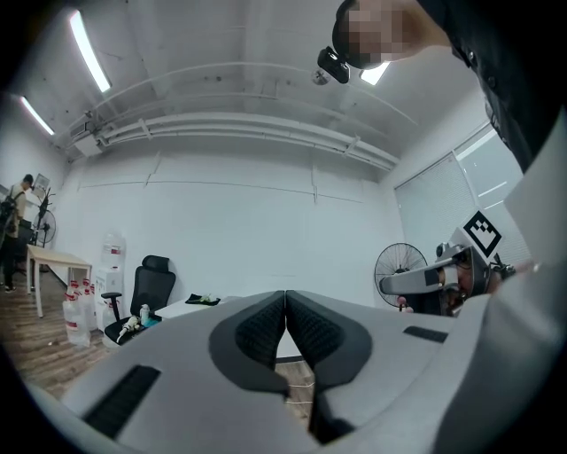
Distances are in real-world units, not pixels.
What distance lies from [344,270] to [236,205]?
1.576 metres

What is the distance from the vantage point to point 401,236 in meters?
1.667

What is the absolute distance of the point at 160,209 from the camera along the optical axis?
1328 mm

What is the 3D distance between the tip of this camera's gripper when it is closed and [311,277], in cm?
152.2

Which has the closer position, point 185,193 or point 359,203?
point 185,193

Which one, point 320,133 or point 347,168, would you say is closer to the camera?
point 320,133

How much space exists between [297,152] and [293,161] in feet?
0.714

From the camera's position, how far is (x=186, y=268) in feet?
4.105

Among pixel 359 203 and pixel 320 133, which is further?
pixel 359 203

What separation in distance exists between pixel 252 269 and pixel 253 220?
0.555 meters

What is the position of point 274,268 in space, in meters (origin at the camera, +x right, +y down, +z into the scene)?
(-0.107, 0.448, 1.448)

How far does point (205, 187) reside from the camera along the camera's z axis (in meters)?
1.519

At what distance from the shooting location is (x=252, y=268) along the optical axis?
140.3cm

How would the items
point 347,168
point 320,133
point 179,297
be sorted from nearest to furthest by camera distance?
point 179,297, point 320,133, point 347,168

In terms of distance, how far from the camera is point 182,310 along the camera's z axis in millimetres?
821

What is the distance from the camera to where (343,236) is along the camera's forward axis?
1725 mm

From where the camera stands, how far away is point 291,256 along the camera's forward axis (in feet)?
4.979

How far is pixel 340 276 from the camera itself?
157.8 centimetres

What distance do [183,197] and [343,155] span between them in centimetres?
222.3

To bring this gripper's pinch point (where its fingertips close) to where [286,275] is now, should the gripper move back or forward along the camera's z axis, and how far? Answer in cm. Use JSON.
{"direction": "forward", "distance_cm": 134.4}

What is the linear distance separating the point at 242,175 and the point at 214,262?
1137 mm

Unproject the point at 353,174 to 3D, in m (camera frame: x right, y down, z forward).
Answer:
(1.220, -0.938, 2.086)

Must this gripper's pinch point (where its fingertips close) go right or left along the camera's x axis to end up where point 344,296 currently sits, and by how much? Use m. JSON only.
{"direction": "right", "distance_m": 0.763}

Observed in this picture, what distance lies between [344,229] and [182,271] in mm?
2066

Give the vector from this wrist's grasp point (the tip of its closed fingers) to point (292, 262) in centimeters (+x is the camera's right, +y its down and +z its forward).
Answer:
(9.5, 33.9, 139.7)

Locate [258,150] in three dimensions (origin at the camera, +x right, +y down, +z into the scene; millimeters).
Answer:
(-384, -1167, 1826)

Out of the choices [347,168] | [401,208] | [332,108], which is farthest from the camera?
[347,168]
